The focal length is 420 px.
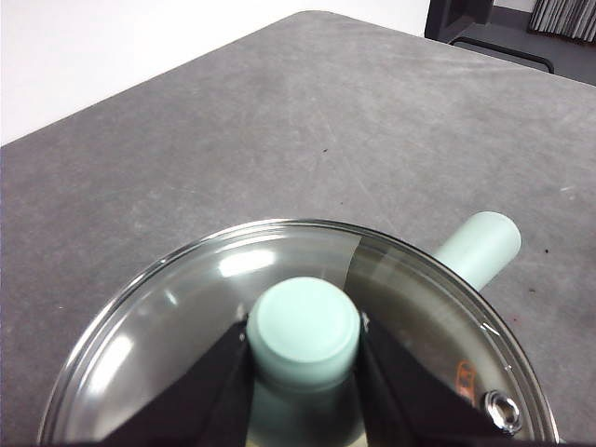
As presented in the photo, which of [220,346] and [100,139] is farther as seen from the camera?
[100,139]

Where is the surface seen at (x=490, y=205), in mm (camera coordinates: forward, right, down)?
(420, 183, -19)

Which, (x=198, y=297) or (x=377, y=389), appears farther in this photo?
(x=198, y=297)

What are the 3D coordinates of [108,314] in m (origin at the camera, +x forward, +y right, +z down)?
(0.158, -0.073, 0.034)

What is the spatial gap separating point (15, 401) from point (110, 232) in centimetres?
15.3

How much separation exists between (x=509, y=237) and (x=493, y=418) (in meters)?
0.127

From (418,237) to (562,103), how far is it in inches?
13.50

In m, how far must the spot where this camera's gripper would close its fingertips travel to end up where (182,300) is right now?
0.064

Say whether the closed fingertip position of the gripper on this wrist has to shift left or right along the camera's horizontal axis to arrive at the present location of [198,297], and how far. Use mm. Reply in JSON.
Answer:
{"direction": "left", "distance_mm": 44}

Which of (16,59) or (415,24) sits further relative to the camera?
(415,24)

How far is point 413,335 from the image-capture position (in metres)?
0.177

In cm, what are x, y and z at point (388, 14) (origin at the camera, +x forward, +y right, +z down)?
(105.0, 20.7, -51.8)

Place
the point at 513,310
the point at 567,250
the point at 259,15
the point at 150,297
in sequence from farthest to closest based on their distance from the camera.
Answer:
the point at 259,15, the point at 567,250, the point at 513,310, the point at 150,297

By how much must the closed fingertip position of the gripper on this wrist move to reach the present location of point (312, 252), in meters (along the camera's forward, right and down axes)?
(0.058, 0.003, -0.014)

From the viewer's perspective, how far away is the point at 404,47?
2.223 feet

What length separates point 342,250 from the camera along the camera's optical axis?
0.192 metres

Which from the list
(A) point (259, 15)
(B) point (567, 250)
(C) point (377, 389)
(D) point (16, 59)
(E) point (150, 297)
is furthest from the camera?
(A) point (259, 15)

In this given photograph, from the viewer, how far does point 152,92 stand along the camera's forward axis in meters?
0.560

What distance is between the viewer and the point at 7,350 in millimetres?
298

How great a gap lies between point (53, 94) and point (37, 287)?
267 millimetres

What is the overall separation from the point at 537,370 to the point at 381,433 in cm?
26.4

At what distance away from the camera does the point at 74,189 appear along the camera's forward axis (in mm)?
421

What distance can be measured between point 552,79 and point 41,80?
667 millimetres

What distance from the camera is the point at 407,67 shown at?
0.626 meters

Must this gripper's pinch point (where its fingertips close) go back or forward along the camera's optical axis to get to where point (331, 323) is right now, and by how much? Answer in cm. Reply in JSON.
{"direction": "back", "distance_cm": 2.5}

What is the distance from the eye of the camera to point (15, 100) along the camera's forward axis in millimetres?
462

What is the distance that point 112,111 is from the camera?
0.526 metres
